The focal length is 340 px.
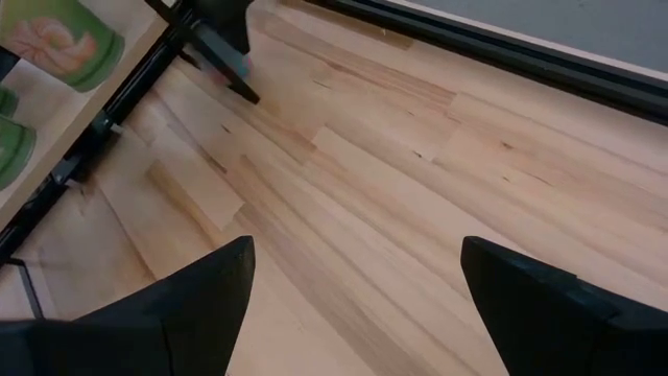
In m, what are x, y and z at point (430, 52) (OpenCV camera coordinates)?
(0.103, -0.143, 0.350)

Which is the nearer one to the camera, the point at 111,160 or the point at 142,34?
the point at 142,34

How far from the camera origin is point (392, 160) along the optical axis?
32.3cm

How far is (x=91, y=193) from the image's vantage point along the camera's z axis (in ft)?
1.639

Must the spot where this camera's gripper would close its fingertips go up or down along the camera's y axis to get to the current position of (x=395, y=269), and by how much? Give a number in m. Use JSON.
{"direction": "down", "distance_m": 0.048}

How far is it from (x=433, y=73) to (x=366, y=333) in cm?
25.3

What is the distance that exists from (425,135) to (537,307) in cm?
25.9

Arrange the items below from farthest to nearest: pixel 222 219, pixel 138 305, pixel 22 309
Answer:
1. pixel 22 309
2. pixel 222 219
3. pixel 138 305

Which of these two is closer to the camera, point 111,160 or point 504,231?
point 504,231

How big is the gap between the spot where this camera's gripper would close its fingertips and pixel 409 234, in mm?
191

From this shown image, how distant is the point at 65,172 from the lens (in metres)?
0.517

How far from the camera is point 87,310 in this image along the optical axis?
41.4cm

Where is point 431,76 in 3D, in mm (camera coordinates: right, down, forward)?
(100, -114, 339)

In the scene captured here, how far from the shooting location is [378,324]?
274 millimetres

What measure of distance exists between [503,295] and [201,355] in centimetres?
7.4

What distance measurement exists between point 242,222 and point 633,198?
13.21 inches

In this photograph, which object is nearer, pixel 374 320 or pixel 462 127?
pixel 374 320

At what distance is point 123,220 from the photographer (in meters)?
0.448

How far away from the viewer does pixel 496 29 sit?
1.044 ft

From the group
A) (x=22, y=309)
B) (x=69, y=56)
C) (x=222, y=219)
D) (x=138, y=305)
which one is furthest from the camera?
(x=22, y=309)

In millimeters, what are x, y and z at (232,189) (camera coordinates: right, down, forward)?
(-114, -1, 391)

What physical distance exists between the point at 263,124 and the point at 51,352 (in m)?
0.387

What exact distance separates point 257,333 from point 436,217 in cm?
19.3

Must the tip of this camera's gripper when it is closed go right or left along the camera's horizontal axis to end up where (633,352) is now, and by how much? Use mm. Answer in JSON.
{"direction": "right", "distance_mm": 38}

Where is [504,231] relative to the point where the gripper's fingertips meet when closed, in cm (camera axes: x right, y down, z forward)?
(12.4, 1.3, 15.3)

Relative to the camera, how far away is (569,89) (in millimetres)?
278

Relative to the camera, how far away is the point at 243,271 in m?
0.094
